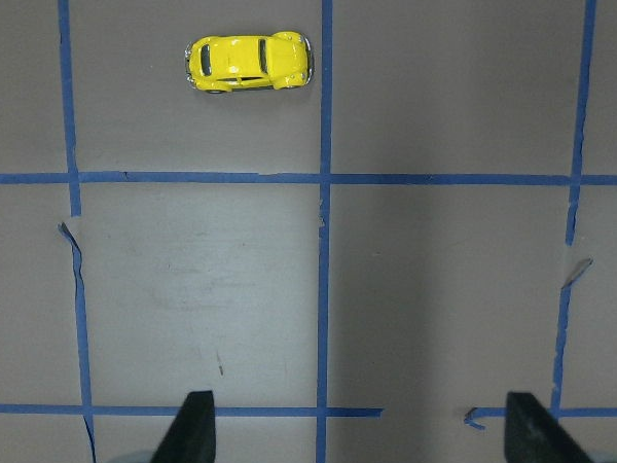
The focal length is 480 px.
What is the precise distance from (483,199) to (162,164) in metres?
0.310

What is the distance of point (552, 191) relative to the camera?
454mm

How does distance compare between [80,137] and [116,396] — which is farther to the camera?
[116,396]

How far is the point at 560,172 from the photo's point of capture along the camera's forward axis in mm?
451

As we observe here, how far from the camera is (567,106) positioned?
441 millimetres

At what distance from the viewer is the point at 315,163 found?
0.454m

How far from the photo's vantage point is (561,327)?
1.556 ft

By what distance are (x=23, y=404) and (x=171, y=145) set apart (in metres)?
0.310

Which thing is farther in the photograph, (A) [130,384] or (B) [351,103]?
(A) [130,384]

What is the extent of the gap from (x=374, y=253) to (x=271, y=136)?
5.92 inches

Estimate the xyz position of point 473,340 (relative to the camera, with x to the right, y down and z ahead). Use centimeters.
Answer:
(16.7, 11.0, 47.8)

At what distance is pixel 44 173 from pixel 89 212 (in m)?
0.055

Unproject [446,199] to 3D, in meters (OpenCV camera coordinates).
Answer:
(0.134, -0.031, 0.457)

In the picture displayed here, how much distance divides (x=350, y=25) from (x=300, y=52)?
5.7 cm

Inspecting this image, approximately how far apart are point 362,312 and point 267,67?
0.248m

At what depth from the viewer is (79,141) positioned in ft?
1.490

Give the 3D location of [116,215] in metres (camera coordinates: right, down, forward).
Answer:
(-0.185, -0.015, 0.464)

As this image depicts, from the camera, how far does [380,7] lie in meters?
0.432

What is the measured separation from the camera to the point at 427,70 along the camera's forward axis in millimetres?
439

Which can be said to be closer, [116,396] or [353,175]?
[353,175]

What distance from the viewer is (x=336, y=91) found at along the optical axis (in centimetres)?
44.4
